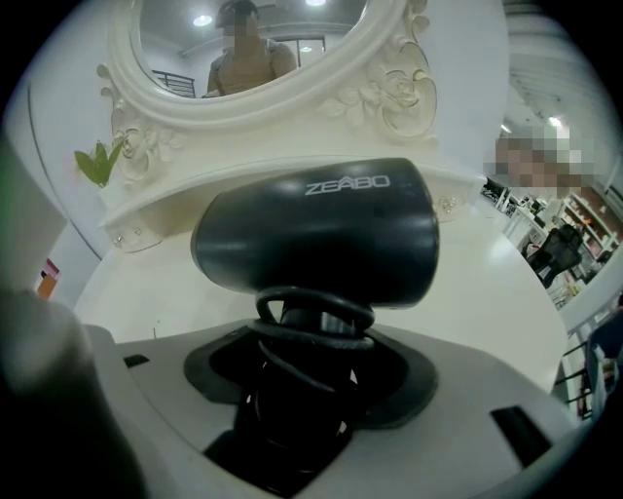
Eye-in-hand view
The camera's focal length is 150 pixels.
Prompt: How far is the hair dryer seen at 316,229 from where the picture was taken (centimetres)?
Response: 5.7

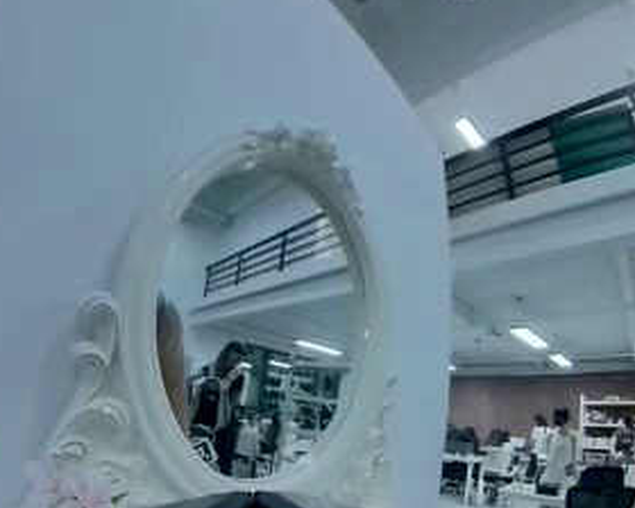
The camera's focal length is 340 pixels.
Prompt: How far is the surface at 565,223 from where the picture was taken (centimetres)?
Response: 247.1

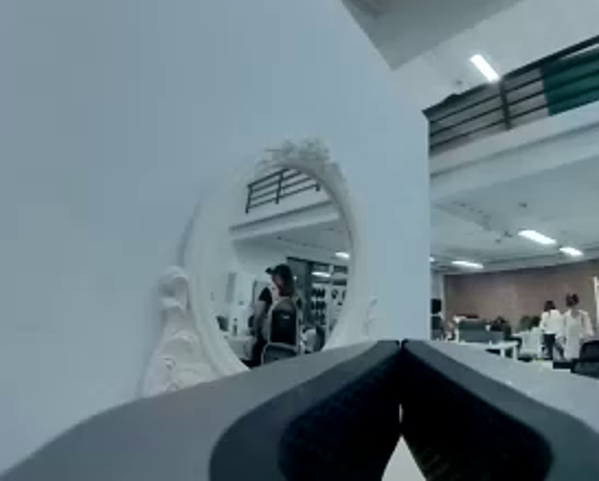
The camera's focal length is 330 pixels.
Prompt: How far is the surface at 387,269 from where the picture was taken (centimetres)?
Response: 114.9

